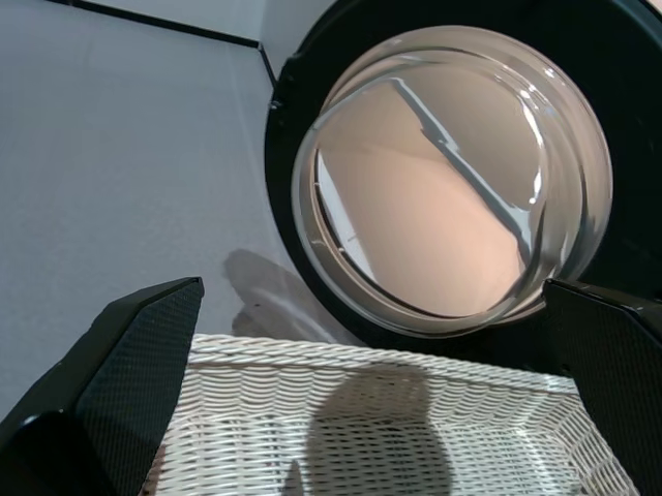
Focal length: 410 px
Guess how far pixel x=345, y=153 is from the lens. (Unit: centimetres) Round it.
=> 38 cm.
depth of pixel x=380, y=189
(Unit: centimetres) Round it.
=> 38 cm.
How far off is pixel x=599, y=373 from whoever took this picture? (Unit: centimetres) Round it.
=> 9 cm.
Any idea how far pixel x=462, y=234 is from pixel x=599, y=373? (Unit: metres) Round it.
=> 0.27 m.
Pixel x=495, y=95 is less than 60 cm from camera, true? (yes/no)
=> Yes.
